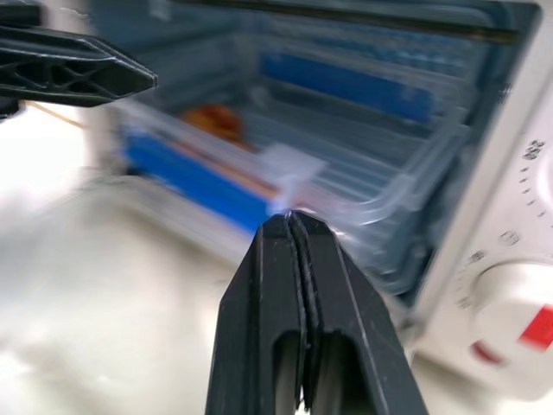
What's the as-the-crow-flies distance from the knob panel seen at (519, 258) to the spot at pixel (297, 89)? [centimetres] Tell me briefly.
I get 28.3 cm.
Tell me if the knob panel seen at (519, 258) is nearer to the camera than 5 cm.
No.
What's the depth to the spot at pixel (549, 358)? [centimetres] Tell me briefly.
Roughly 12.7 cm.
Is the spot at pixel (87, 137) more in the foreground than the spot at pixel (297, 89)?
Yes.
If you measured straight from the spot at pixel (87, 137) to the spot at pixel (549, 358) with a ruler, what would you get? [centimetres] Tell me briefly.
Best guess: 27.0 cm.
